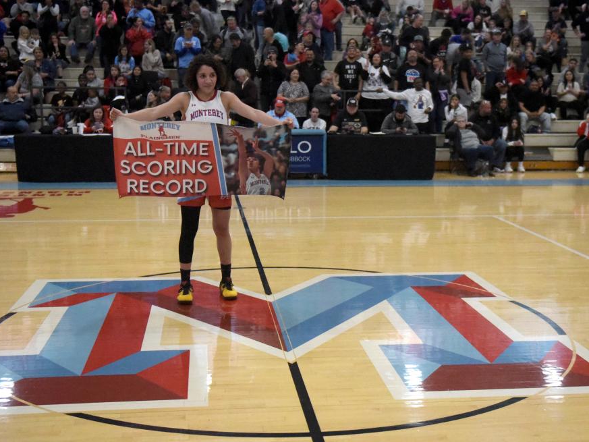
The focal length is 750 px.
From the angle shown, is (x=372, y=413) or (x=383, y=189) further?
(x=383, y=189)

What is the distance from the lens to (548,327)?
18.9 ft

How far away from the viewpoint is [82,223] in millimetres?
10069

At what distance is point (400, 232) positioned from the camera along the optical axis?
9.40 m

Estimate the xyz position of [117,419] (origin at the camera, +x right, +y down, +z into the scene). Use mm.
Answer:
(-986, 1107, 4177)

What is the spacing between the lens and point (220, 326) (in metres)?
5.72

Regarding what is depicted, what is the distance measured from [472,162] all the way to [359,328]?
33.8 feet

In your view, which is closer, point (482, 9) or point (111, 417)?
point (111, 417)

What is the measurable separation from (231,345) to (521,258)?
4020 mm

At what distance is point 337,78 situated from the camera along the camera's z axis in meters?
16.2

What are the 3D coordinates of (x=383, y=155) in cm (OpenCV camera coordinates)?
(174, -128, 1459)

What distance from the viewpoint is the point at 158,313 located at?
605 cm

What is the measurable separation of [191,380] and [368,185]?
946 centimetres

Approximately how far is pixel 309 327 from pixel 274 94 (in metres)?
11.2

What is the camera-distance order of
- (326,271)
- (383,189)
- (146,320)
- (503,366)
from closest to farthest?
(503,366) → (146,320) → (326,271) → (383,189)

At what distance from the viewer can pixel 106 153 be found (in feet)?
46.3

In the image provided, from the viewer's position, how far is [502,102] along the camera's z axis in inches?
641

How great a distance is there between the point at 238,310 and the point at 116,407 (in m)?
1.90

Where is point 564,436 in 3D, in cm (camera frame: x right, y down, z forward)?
(145, 116, 400)

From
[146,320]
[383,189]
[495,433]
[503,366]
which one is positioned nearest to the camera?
[495,433]

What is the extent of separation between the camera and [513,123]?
52.7ft

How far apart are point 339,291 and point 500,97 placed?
11.3 meters

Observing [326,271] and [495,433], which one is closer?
[495,433]
